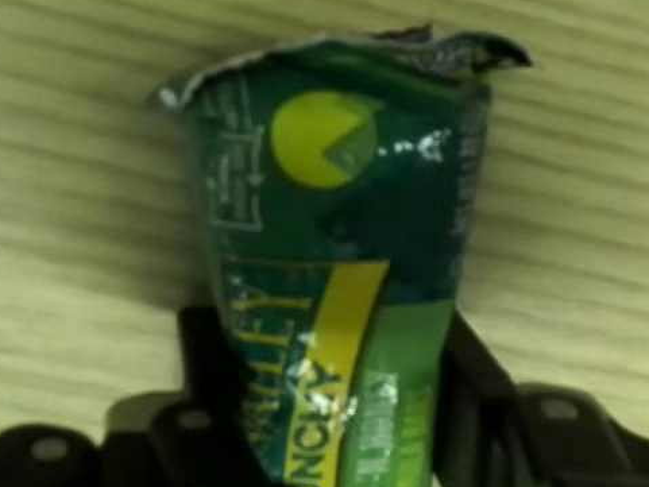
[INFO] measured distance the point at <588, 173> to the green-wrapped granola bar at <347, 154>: 55 millimetres
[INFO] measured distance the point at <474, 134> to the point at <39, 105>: 67 millimetres
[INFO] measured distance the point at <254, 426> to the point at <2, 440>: 40 millimetres
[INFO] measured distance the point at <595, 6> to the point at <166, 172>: 69 millimetres
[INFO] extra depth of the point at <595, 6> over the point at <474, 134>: 24 millimetres
